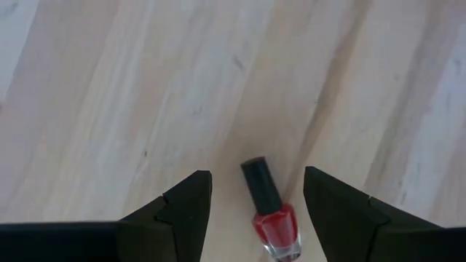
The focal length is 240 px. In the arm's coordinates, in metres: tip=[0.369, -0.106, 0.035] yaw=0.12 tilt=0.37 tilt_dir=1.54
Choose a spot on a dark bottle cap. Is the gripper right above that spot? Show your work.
Dark bottle cap: pixel (259, 180)
Spot straight below the gripper: (248, 165)
Gap right in the picture ≈ 0.006 m
Gap up in the picture ≈ -0.009 m
Picture right, in the arm's axes = (cos(yaw), sin(yaw)) = (cos(0.12), sin(0.12)) = (0.993, 0.120)
Picture up, in the arm's axes = (-sin(yaw), cos(yaw)) = (-0.120, 0.993)
Move = gap right × picture right + gap up × picture up = 0.006 × (0.993, 0.120) + (-0.009) × (-0.120, 0.993) = (0.007, -0.008) m
Goal = tip + move = (0.369, -0.106) + (0.007, -0.008) = (0.376, -0.114) m
Distance to move = √(0.007² + (-0.008)²) = 0.011 m
Lined up (within 0.02 m)? 0.011 < 0.02, so yes
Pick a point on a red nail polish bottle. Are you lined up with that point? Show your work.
Red nail polish bottle: pixel (274, 221)
Spot straight below the gripper: (248, 165)
Gap right in the picture ≈ 0.014 m
Gap up in the picture ≈ -0.033 m
Picture right, in the arm's axes = (cos(yaw), sin(yaw)) = (cos(0.12), sin(0.12)) = (0.993, 0.120)
Picture up, in the arm's axes = (-sin(yaw), cos(yaw)) = (-0.120, 0.993)
Move = gap right × picture right + gap up × picture up = 0.014 × (0.993, 0.120) + (-0.033) × (-0.120, 0.993) = (0.018, -0.031) m
Goal = tip + move = (0.369, -0.106) + (0.018, -0.031) = (0.387, -0.137) m
Distance to move = √(0.018² + (-0.031)²) = 0.036 m
Lined up (within 0.02 m)? 0.036 ≥ 0.02, so no
